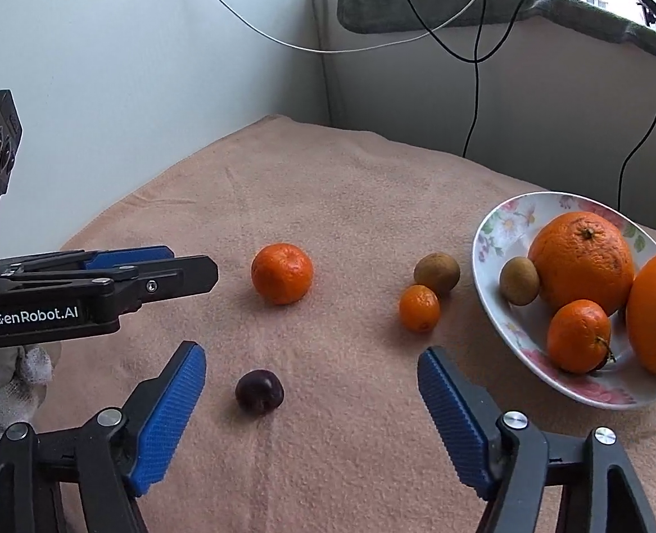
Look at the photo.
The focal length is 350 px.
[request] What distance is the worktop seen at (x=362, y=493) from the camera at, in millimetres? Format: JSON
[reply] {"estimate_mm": 137}
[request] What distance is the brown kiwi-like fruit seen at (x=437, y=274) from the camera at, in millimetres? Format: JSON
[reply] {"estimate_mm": 208}
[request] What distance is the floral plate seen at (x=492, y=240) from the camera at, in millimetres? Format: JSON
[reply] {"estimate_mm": 213}
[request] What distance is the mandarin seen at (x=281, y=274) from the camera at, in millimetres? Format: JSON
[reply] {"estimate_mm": 214}
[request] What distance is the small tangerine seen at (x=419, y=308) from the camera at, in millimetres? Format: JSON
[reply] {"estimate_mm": 193}
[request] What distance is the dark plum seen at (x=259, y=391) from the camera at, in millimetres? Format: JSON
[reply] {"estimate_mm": 165}
